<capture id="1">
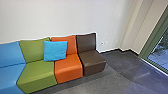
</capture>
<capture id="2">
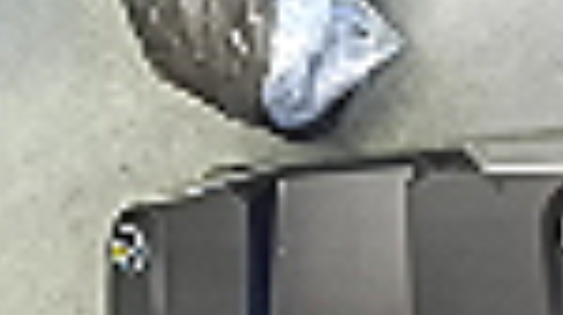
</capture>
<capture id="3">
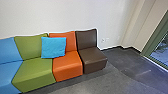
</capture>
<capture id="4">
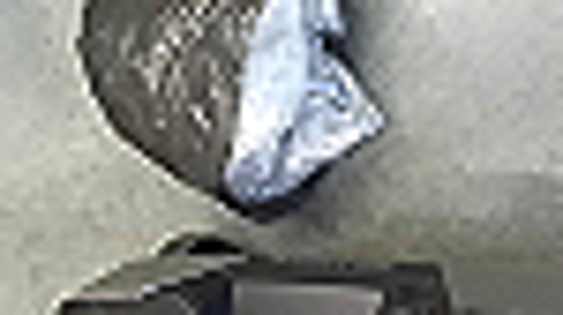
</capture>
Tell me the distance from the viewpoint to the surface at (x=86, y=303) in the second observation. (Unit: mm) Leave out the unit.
1377

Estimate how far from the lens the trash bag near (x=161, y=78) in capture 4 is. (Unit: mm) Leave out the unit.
794

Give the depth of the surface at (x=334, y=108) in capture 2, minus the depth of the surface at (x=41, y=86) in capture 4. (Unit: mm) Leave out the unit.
-317

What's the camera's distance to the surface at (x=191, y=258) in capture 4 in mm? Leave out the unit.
824

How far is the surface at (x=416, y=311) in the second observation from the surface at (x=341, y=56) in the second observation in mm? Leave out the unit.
398

